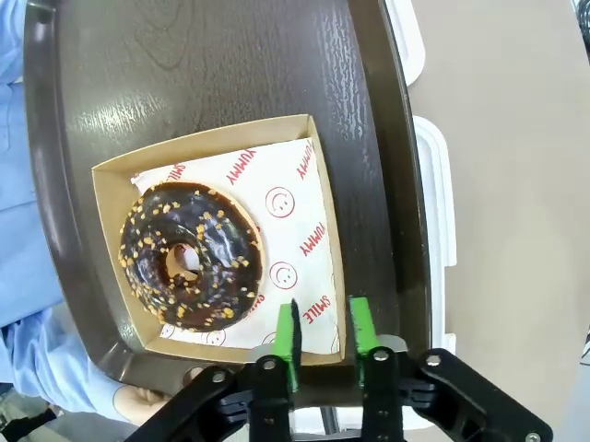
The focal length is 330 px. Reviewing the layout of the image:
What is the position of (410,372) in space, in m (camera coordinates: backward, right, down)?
(-0.095, 0.039, 0.046)

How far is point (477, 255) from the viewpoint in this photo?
39.5cm

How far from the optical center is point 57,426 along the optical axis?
6.626ft

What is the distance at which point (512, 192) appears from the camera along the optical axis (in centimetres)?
37.5

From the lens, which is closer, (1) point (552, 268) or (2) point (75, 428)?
(1) point (552, 268)

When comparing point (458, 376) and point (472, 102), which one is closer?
point (458, 376)

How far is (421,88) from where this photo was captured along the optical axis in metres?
0.364

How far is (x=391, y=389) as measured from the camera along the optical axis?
0.271ft

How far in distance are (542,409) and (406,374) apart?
2.072 ft

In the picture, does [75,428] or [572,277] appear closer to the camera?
[572,277]

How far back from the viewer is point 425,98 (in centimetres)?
36.6

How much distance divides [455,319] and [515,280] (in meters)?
0.106

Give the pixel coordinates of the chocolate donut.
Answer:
(225,250)

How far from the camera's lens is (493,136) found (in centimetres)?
36.5

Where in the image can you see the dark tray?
[184, 64]

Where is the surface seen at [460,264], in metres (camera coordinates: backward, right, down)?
(-0.400, 0.227, 0.048)

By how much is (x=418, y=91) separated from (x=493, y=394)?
37.6 centimetres

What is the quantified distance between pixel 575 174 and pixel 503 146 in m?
0.141

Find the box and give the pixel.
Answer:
(107,197)

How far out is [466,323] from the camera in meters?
0.415
